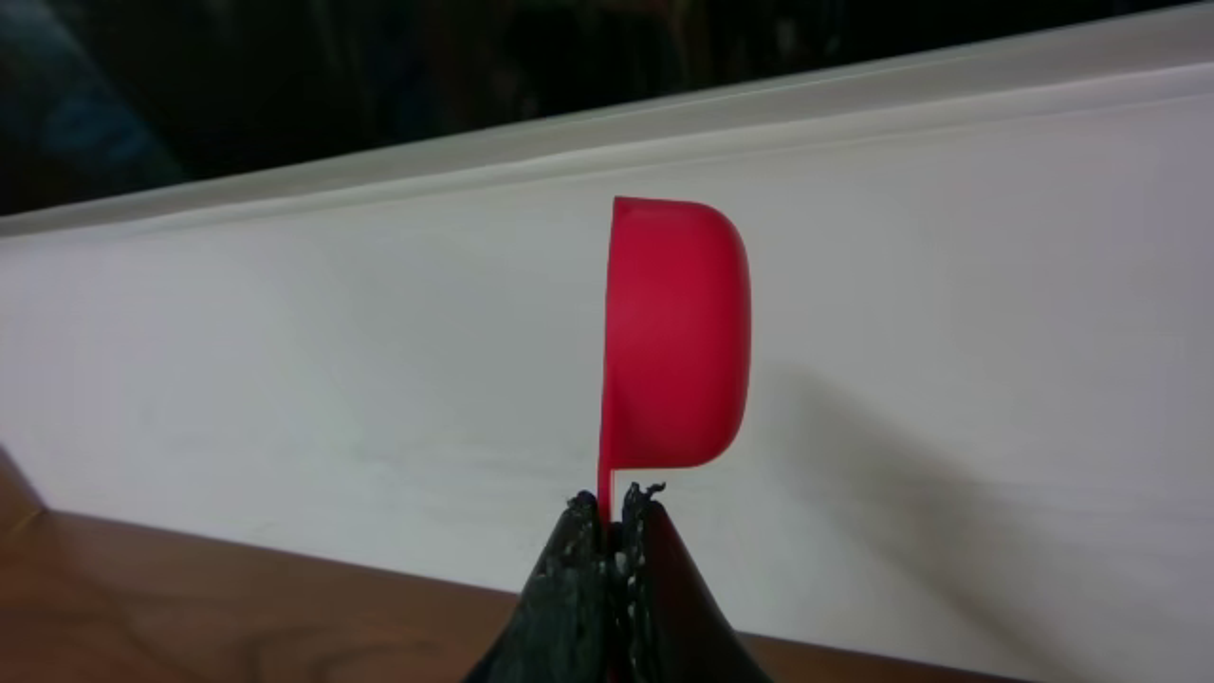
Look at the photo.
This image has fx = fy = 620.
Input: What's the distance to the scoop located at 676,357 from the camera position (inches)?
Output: About 4 in.
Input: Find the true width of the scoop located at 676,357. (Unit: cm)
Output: The scoop located at 676,357: about 2 cm.
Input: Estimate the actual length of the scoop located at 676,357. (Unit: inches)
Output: Roughly 2 in.
